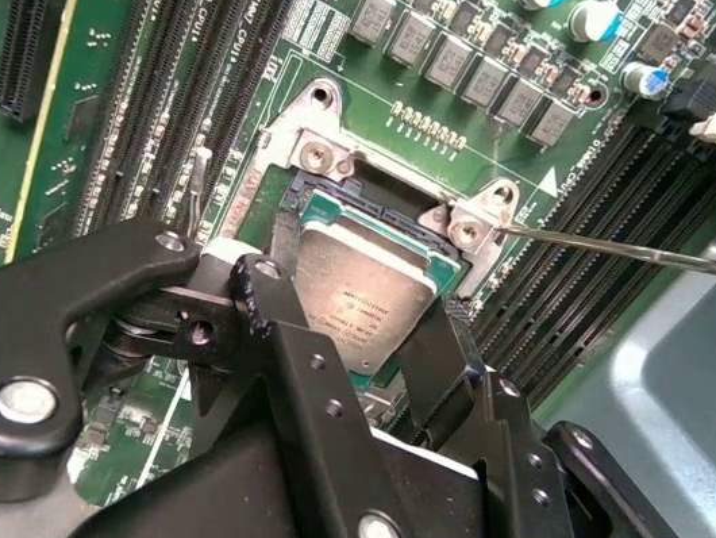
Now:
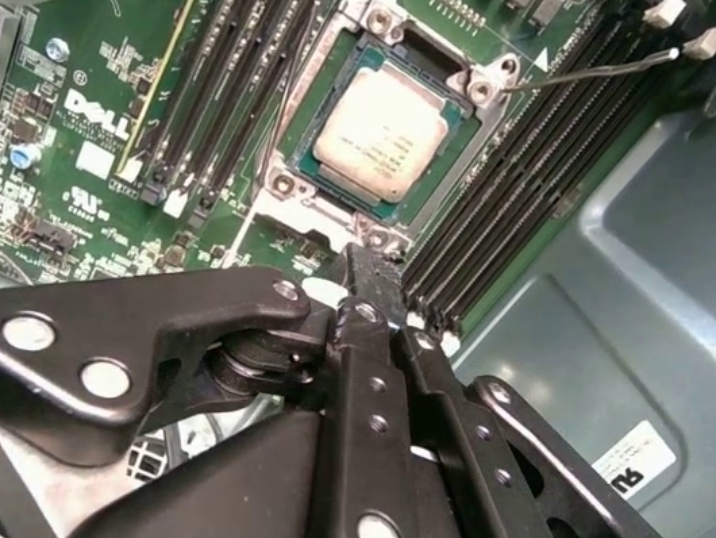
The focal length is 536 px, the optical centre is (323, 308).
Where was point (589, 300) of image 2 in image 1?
hidden
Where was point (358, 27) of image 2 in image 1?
[290, 164]
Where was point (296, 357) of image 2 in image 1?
moved
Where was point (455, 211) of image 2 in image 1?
hidden
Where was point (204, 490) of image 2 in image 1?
on the gripper
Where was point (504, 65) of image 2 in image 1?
[497, 192]
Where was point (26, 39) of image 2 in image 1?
out of view
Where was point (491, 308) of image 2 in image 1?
hidden
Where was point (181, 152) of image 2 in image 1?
hidden
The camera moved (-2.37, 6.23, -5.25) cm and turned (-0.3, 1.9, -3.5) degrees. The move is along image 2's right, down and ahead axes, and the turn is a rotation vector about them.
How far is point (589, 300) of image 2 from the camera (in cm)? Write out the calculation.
Same point in image 1: hidden, so can't triangulate
Estimated depth ≈ 20.0 cm
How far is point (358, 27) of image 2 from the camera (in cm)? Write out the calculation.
Same point in image 1: (290, 164)
Lens distortion: small
With the camera's turn undone = (290, 164) rotated by (0.3, -1.9, 3.5) degrees = (281, 158)
Parallax in y = 158 − 27 = 131 px
Pixels from centre = 158 − 308 = -150 px
Depth = (focal length × move down − pixels from centre × move ahead) / parallax = (536 × 6.23 − (-150) × (-5.25)) / 131 = (3339.28 − 787.5) / 131 = 2551.78 / 131 = 19.5 cm
